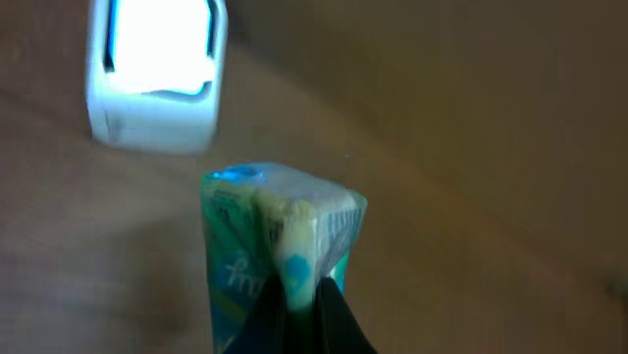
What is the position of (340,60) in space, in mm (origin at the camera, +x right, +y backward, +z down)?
(32, -346, -125)

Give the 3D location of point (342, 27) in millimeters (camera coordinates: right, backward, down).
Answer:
(33, -329, -154)

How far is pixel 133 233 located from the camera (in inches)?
10.10

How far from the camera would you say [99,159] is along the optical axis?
259mm

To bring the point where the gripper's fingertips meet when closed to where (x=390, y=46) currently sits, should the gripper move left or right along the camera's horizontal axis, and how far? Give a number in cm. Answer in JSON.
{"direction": "right", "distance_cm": 8.4}

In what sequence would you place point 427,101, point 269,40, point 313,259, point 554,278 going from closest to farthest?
point 313,259 → point 269,40 → point 427,101 → point 554,278

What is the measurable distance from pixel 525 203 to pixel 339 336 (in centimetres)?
47.4

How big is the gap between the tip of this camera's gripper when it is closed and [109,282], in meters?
0.22

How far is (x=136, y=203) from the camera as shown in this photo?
0.863ft

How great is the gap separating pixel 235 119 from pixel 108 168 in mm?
121

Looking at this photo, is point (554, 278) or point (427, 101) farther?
point (554, 278)

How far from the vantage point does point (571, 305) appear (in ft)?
1.60

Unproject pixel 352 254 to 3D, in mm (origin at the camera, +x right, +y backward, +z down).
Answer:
(44, -341, 84)

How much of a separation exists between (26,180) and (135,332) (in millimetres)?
140

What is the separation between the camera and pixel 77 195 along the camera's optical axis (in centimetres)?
24.6

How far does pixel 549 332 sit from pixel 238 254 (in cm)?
54.2

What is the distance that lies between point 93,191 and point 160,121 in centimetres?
8.3

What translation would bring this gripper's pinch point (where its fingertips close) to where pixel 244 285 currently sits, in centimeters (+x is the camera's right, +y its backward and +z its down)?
(-2.1, -0.5, 0.0)

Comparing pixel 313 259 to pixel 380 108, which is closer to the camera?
pixel 313 259

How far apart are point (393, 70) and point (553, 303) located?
427 millimetres

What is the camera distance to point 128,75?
21.7 centimetres

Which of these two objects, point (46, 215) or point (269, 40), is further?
point (269, 40)

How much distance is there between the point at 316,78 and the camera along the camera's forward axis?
36.0 centimetres

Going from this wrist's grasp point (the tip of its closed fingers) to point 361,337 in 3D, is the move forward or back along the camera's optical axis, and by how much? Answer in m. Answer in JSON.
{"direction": "back", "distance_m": 0.034}

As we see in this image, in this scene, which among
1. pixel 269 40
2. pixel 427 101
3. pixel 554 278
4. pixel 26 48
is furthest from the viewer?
pixel 554 278

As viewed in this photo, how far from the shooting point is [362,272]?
0.34 metres

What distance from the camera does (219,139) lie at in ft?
1.01
